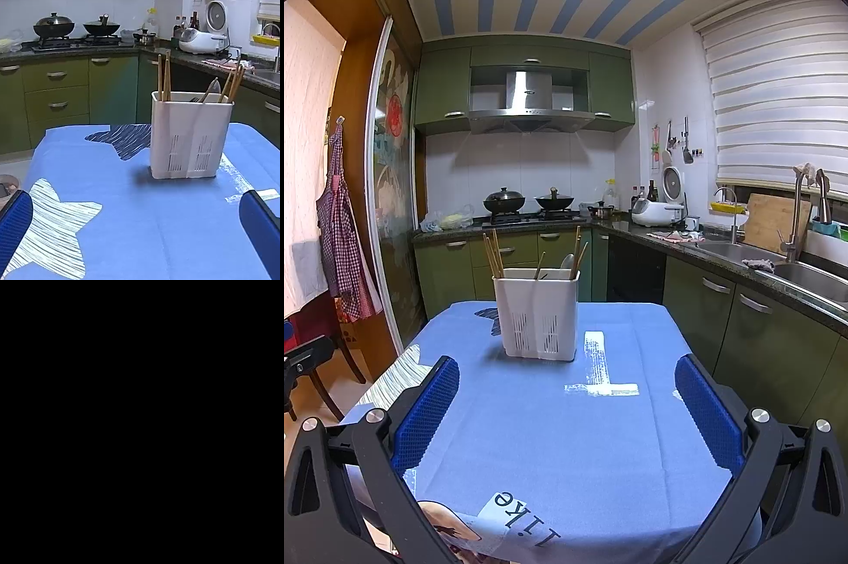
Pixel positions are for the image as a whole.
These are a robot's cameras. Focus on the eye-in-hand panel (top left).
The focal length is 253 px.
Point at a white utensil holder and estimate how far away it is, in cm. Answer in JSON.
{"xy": [192, 135], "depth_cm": 44.2}
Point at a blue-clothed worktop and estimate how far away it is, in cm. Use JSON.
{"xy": [158, 249], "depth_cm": 32.1}
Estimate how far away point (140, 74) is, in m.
1.93
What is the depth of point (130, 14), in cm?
230.7
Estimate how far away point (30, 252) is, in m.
0.30
